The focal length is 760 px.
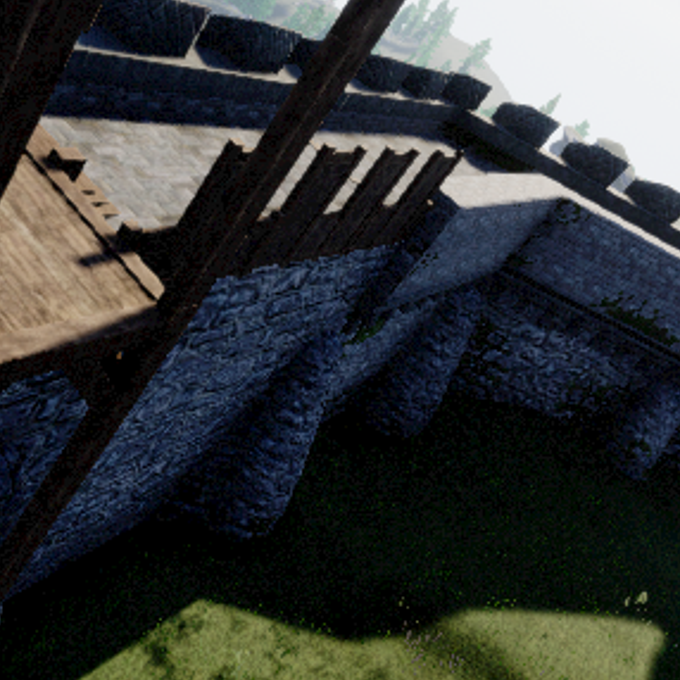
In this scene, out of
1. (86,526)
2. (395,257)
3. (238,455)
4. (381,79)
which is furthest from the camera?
(381,79)

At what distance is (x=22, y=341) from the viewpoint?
18.7 feet

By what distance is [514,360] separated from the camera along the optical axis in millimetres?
26135

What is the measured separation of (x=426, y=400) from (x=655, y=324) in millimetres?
7338

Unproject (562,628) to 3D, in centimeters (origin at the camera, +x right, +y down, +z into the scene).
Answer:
(481, 635, 2020)

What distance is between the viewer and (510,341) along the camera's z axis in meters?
25.6

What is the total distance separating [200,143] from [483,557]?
534 inches

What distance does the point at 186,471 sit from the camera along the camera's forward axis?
16592mm

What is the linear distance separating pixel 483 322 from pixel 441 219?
10.2 metres

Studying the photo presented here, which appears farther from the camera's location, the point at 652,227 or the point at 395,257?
the point at 652,227

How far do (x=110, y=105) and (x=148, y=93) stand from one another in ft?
2.52

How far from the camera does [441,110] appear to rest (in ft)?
74.5

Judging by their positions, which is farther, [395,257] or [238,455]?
[238,455]

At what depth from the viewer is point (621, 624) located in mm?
21470

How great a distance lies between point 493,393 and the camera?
2691 centimetres

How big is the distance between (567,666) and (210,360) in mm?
11512

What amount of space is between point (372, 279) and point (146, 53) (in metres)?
6.82

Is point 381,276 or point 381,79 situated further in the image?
point 381,79

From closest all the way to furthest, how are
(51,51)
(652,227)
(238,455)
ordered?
(51,51) < (238,455) < (652,227)

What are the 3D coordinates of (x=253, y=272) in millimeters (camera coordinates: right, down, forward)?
(-1305, -1028, 11035)

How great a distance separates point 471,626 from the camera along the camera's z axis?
62.3 ft

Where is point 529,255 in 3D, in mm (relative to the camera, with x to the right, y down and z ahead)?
(5205, -2613, 23005)

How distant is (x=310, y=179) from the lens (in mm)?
9846
